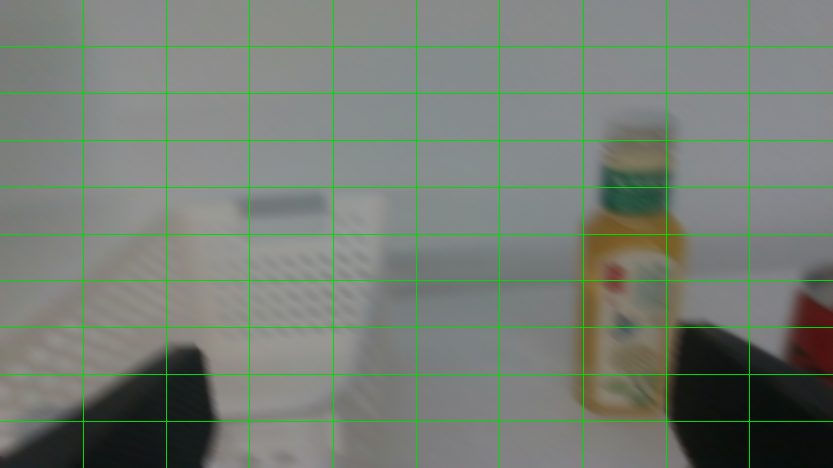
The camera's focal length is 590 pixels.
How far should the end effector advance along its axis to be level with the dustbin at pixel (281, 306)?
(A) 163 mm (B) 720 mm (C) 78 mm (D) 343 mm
D
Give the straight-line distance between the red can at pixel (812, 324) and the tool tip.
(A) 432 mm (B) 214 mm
B
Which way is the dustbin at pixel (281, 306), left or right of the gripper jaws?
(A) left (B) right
A
